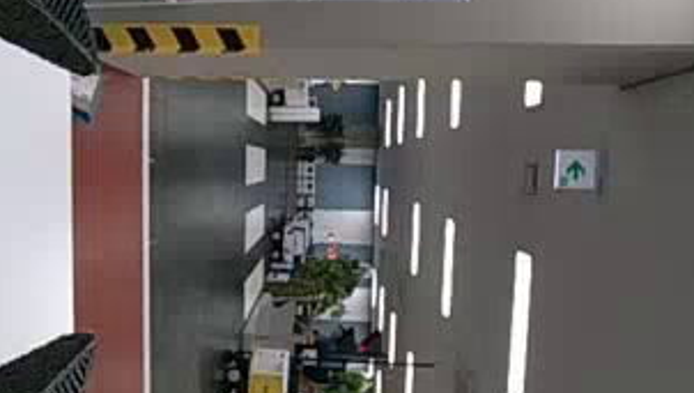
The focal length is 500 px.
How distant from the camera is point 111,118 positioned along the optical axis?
2.522 meters

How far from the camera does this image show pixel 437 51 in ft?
6.993

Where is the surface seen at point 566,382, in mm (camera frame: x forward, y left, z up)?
(3404, -1433, -1228)

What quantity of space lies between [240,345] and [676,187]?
17.362ft

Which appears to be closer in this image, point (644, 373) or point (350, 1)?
point (350, 1)

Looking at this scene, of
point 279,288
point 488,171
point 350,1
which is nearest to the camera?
point 350,1

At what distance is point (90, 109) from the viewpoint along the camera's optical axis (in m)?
1.933

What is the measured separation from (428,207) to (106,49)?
6398 millimetres

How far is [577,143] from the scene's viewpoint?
3359mm

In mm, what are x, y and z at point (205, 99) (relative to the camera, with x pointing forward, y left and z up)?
(4448, 1295, 882)

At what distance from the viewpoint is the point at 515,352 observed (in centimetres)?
423.0

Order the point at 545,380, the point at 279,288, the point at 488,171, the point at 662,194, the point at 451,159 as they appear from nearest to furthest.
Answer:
the point at 662,194 < the point at 545,380 < the point at 488,171 < the point at 451,159 < the point at 279,288

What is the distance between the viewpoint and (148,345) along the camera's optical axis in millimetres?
3104

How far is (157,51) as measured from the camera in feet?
6.638

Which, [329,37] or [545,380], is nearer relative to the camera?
[329,37]

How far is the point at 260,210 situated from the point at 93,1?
245.73 inches

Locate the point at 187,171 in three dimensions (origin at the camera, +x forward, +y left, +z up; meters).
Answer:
(3.898, 1.288, 0.204)

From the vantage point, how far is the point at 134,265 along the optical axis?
112.75 inches

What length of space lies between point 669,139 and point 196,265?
3420 millimetres

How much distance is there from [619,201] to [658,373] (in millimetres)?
902

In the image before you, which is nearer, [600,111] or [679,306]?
[679,306]

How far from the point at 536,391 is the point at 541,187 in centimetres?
154.3

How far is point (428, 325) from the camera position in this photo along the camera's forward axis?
767.8 centimetres
